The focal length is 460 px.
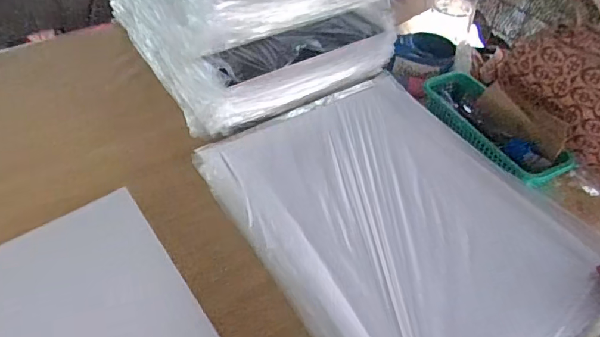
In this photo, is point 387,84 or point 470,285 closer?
point 470,285

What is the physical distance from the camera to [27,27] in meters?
2.322

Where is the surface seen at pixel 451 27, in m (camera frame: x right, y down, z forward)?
(0.286, -0.266, 0.835)

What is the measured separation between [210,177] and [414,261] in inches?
9.68

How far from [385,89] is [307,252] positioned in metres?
0.295

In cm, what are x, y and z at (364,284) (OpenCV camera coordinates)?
(6.0, 10.7, 43.4)

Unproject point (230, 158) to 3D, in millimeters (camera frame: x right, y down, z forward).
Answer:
(-82, -14, 553)

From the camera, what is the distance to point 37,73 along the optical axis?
807 millimetres

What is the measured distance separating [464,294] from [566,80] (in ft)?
1.155

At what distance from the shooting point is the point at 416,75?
0.752 m

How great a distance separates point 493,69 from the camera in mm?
713

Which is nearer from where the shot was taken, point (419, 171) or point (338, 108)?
point (419, 171)

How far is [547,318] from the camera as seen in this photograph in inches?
16.09

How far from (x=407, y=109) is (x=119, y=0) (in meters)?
0.529

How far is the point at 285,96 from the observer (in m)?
0.604

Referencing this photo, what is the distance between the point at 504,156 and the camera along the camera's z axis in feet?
1.926

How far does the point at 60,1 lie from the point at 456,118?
7.912ft

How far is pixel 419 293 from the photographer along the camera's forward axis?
0.426m

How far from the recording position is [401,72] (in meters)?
0.757

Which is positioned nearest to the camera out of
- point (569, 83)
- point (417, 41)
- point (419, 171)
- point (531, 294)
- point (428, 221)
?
point (531, 294)

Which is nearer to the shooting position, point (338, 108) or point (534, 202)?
point (534, 202)

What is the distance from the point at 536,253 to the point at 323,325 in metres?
0.220

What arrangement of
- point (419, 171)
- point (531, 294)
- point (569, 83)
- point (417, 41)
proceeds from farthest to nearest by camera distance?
point (417, 41)
point (569, 83)
point (419, 171)
point (531, 294)
